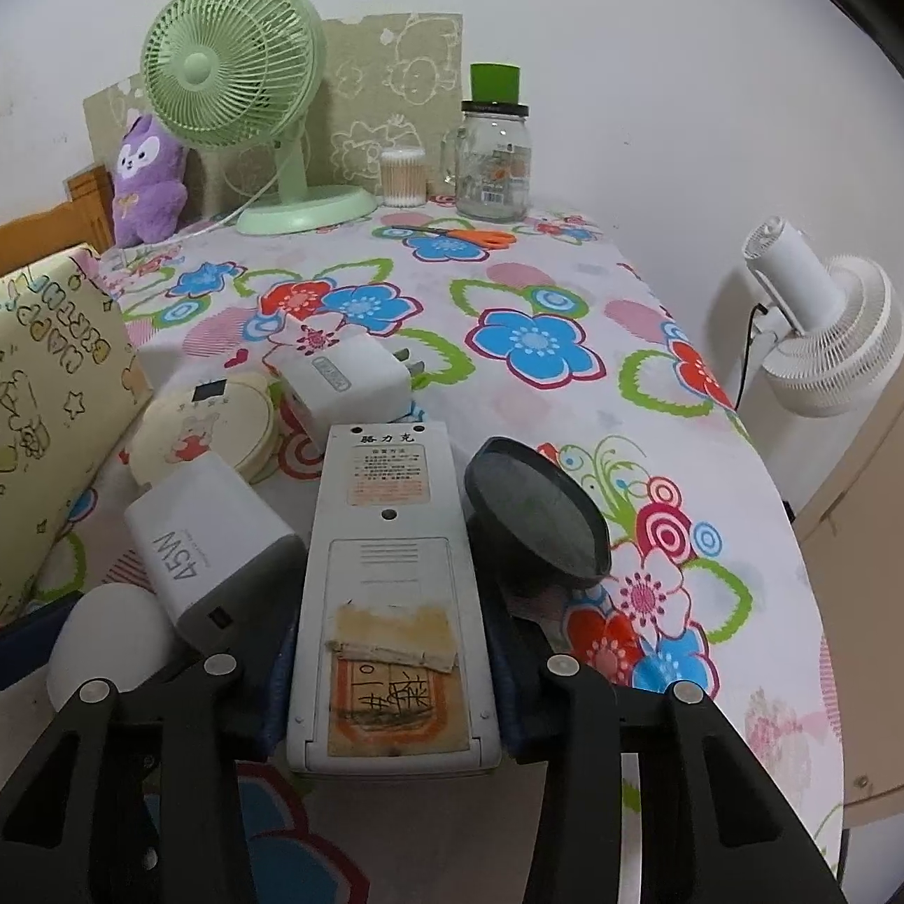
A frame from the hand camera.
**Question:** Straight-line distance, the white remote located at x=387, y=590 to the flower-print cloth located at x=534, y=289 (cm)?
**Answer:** Approximately 26.5 cm.

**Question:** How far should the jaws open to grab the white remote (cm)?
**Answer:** Approximately 4.2 cm.

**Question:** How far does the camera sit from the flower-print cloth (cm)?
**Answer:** Approximately 28.3 cm.

